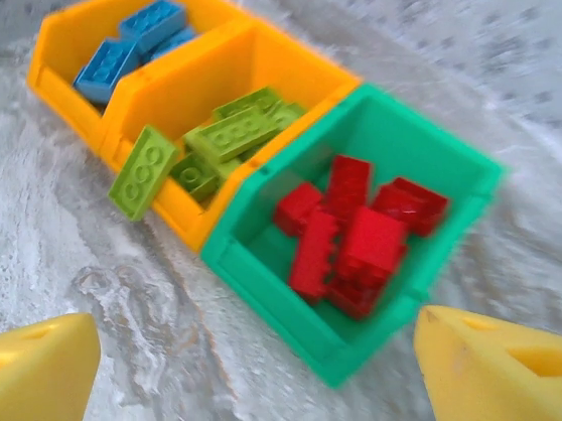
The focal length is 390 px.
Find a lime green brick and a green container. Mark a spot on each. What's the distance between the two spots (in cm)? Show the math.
Lime green brick: at (151, 159), depth ≈ 28.1 cm
Green container: at (370, 126), depth ≈ 31.6 cm
Difference in the image plane ≈ 16.9 cm
Depth difference = 31.6 - 28.1 = 3.5 cm
Straight-line distance = √(difference in the image plane² + depth difference²) = √(16.9² + 3.5²) = 17.3 cm
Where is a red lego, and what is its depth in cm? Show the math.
Location: (292, 214)
Edge pixels: (282, 231), (311, 183)
Span in the image = √((311 - 282)² + (231 - 183)²) = 56 px
Real span ≈ 4.3 cm
Distance = focal length · real span / span in the image = 390 · 4.3 / 56 = 29.9 cm
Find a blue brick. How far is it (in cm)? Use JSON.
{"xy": [160, 20], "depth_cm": 38.8}
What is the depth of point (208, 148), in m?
0.309
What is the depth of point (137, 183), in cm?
28.5
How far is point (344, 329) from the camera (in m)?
0.267
